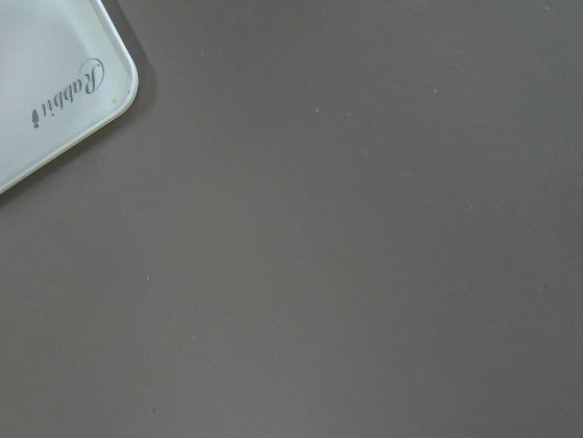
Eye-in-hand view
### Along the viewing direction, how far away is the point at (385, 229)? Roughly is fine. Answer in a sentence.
The distance from the camera to the point at (385, 229) is 393 millimeters.

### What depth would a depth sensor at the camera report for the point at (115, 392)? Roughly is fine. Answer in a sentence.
Judging by eye, the point at (115, 392) is 448 millimeters from the camera.

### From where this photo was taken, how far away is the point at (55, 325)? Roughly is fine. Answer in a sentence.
Seen from the camera, the point at (55, 325) lies at a depth of 459 millimeters.

